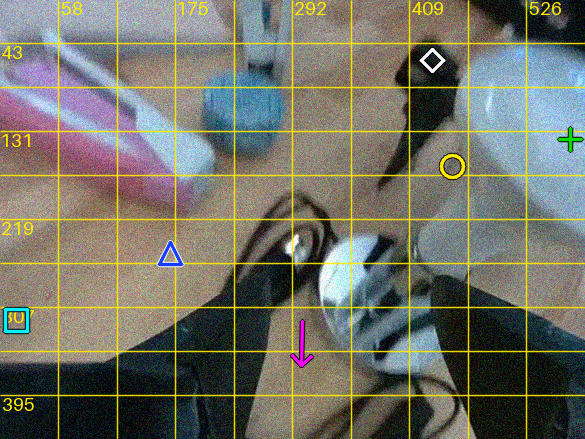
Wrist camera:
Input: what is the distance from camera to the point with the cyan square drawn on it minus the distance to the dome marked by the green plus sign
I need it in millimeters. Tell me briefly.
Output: Around 81mm deeper.
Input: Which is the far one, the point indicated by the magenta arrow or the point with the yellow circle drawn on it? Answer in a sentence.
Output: The point with the yellow circle drawn on it is the more distant one.
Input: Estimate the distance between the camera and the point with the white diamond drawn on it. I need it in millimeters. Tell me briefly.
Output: 271mm from the camera.
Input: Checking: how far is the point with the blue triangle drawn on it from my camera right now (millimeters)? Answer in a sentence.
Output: It's about 256mm away.
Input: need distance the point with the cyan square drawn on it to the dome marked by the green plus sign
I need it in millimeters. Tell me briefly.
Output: approx 263mm
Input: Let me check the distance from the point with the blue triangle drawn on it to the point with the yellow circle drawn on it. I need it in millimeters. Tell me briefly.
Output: approx 275mm
